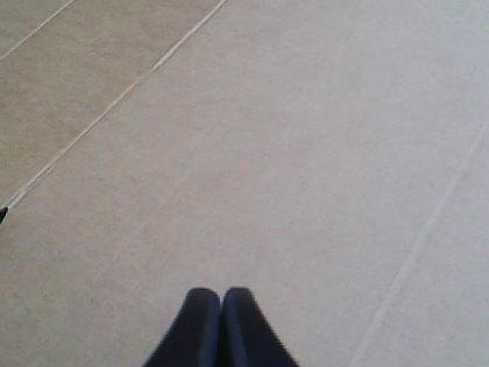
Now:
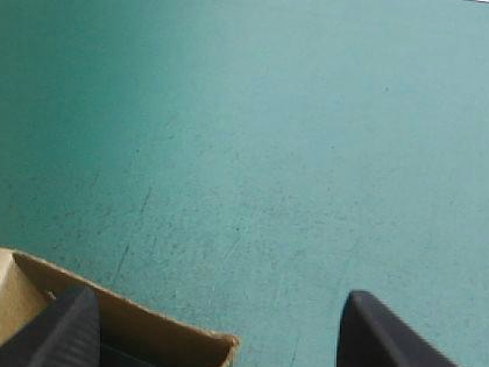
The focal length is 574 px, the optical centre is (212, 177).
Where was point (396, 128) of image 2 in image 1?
out of view
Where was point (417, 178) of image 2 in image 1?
out of view
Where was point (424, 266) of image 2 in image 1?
out of view
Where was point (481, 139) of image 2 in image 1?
out of view
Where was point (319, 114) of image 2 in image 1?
out of view
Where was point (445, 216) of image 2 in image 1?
out of view
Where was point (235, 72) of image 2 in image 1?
out of view
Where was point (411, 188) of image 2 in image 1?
out of view
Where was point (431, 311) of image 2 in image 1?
out of view
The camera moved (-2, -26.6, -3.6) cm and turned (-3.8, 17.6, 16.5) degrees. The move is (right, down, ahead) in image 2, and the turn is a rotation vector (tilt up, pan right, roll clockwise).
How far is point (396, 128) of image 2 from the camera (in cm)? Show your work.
Match in image 1: out of view, so can't triangulate
Estimated depth ≈ 51.8 cm
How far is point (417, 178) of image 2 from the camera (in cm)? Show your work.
Match in image 1: out of view, so can't triangulate
Estimated depth ≈ 49.2 cm
